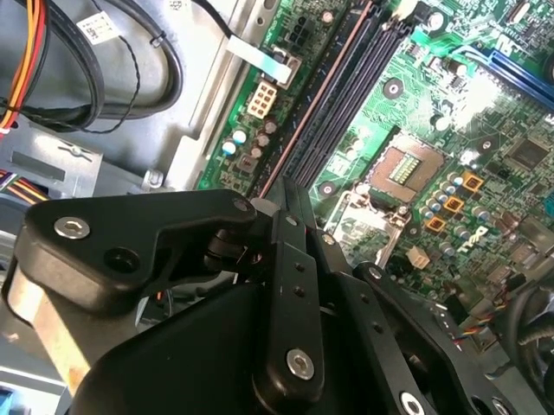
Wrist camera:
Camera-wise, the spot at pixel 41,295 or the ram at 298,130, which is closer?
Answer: It's the spot at pixel 41,295.
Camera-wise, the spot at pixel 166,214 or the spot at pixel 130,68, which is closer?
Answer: It's the spot at pixel 166,214.
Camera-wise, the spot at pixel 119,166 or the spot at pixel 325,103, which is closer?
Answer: It's the spot at pixel 325,103.
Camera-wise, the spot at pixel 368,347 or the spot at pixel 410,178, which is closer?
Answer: It's the spot at pixel 368,347.
